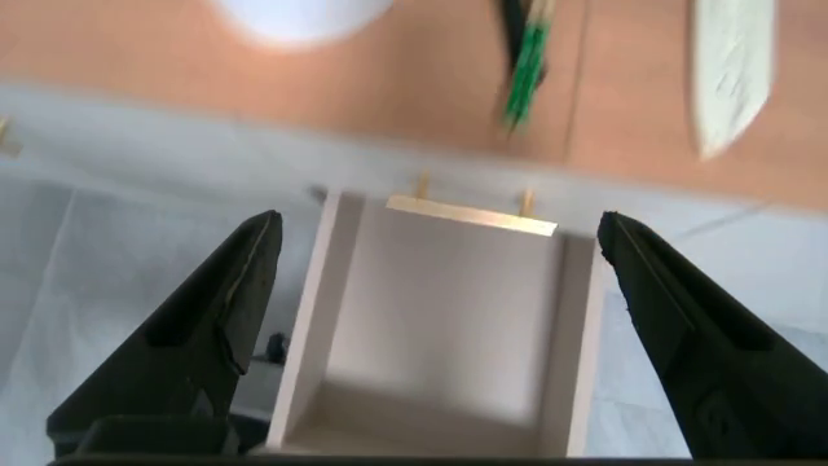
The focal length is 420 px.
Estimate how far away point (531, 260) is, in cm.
64.7
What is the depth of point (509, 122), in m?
0.269
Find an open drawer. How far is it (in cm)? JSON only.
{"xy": [440, 337], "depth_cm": 63.2}
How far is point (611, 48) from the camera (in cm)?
27.9
